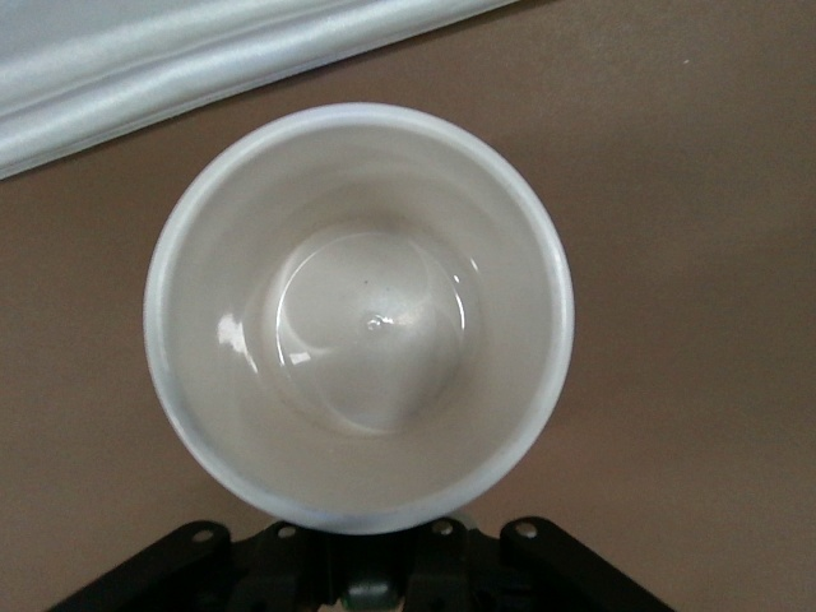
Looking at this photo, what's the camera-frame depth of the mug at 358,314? 178 mm
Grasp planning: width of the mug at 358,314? 103 mm
